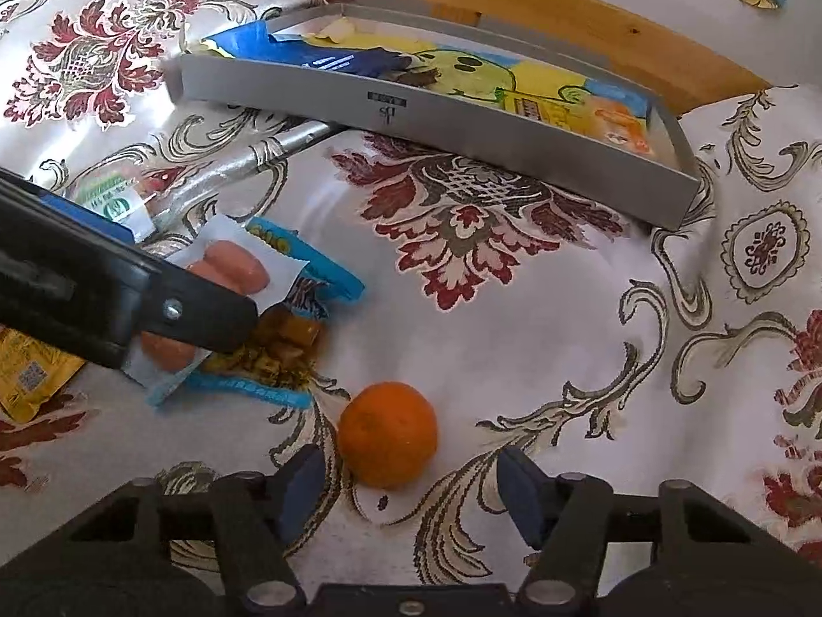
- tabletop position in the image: x=534, y=317
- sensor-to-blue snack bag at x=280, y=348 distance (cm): 20
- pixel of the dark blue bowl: Not in the image.
